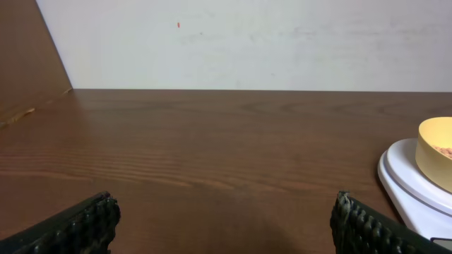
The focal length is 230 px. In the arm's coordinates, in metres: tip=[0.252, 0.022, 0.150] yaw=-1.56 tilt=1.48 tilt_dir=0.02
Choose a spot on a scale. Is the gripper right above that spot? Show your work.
Scale: pixel (421, 200)
Spot straight below the gripper: below the image
Gap right in the image ≈ 0.211 m
Gap up in the image ≈ 0.111 m
Image right, in the arm's axes = (cos(yaw), sin(yaw)) = (cos(-1.56), sin(-1.56)) = (0.011, -1.000)
Image up, in the arm's axes = (-sin(yaw), cos(yaw)) = (1.000, 0.011)
Move = gap right × image right + gap up × image up = 0.211 × (0.011, -1.000) + 0.111 × (1.000, 0.011) = (0.113, -0.210) m
Goal = tip + move = (0.252, 0.022) + (0.113, -0.210) = (0.365, -0.188) m
Length of the move = √(0.113² + (-0.210)²) = 0.238 m
Lined up (within 0.02 m)? 0.238 ≥ 0.02, so no
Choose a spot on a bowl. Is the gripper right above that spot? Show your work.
Bowl: pixel (433, 162)
Spot straight below the gripper: below the image
Gap right in the image ≈ 0.219 m
Gap up in the image ≈ 0.128 m
Image right, in the arm's axes = (cos(yaw), sin(yaw)) = (cos(-1.56), sin(-1.56)) = (0.011, -1.000)
Image up, in the arm's axes = (-sin(yaw), cos(yaw)) = (1.000, 0.011)
Move = gap right × image right + gap up × image up = 0.219 × (0.011, -1.000) + 0.128 × (1.000, 0.011) = (0.130, -0.218) m
Goal = tip + move = (0.252, 0.022) + (0.130, -0.218) = (0.382, -0.196) m
Length of the move = √(0.130² + (-0.218)²) = 0.254 m
Lined up (within 0.02 m)? 0.254 ≥ 0.02, so no
